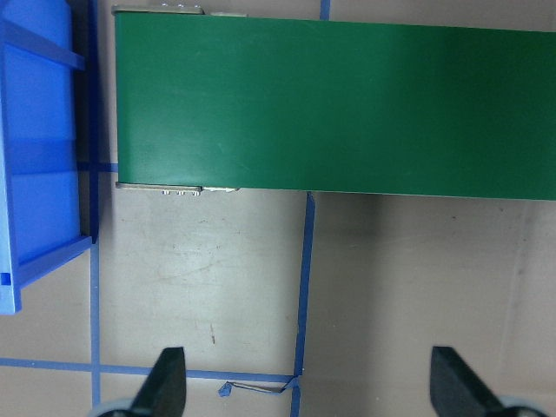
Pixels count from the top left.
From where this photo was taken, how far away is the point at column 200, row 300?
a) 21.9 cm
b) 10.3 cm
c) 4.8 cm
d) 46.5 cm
d) 46.5 cm
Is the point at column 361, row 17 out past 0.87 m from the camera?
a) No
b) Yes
a) No
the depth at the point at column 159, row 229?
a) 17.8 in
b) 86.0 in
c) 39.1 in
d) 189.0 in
a) 17.8 in
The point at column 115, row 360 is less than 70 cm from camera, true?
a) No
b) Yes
b) Yes
